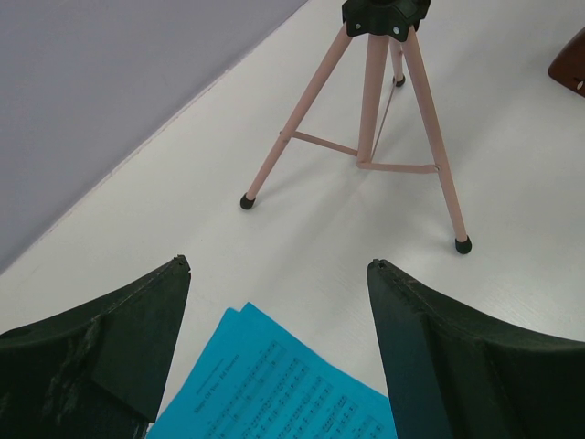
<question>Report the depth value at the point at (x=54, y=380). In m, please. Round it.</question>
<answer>0.07 meters</answer>
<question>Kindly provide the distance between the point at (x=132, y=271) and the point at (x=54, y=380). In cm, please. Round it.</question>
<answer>50 centimeters</answer>
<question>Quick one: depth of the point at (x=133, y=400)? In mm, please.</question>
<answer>99 millimeters</answer>
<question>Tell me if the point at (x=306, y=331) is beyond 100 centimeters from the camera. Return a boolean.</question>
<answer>false</answer>
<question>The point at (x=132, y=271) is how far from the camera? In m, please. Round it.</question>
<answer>0.53 meters</answer>
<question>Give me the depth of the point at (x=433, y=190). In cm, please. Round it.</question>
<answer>52 centimeters</answer>
